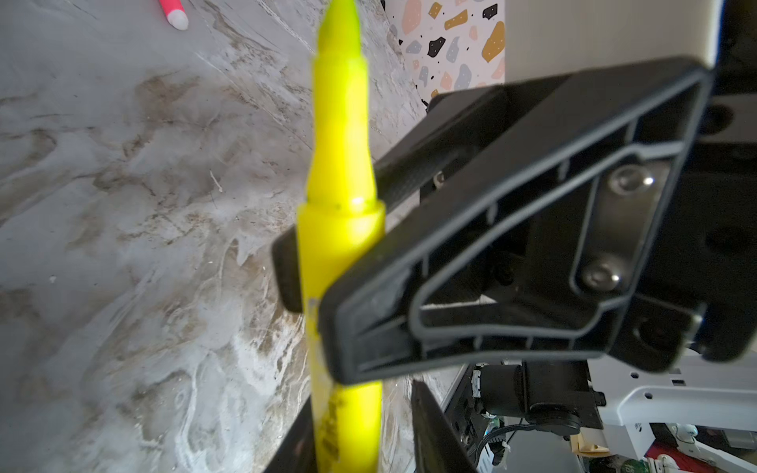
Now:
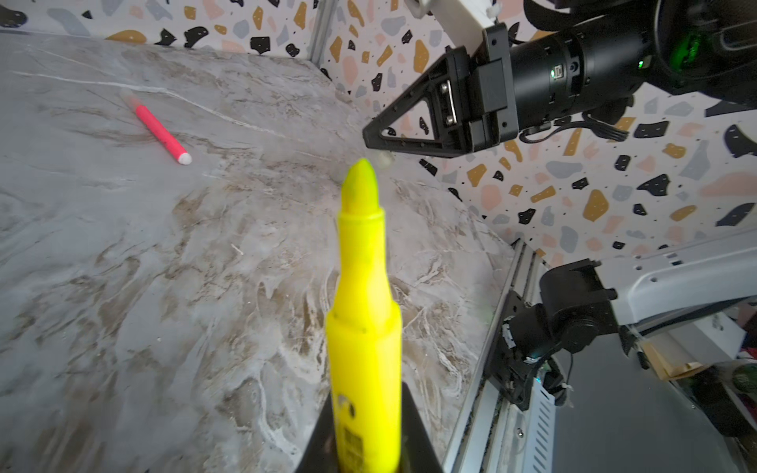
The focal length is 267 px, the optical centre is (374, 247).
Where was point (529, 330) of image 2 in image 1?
[498, 388]
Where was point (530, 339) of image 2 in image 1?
[495, 396]
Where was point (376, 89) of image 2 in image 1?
[432, 54]
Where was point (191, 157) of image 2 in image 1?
[188, 22]
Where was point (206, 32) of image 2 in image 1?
out of view
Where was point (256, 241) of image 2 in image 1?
[244, 179]
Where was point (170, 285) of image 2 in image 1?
[97, 199]
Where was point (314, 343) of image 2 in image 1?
[280, 341]
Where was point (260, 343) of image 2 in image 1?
[210, 325]
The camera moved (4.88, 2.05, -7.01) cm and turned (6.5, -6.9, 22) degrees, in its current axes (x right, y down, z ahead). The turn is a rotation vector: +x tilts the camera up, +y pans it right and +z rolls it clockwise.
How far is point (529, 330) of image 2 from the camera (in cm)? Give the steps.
Match in image 1: (498, 388)
Lens distortion: small, but non-square pixels can throw off triangulation
Depth ≈ 38.5 cm
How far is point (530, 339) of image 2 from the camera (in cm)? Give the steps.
Match in image 1: (495, 396)
Lens distortion: small, but non-square pixels can throw off triangulation
Depth ≈ 38.3 cm
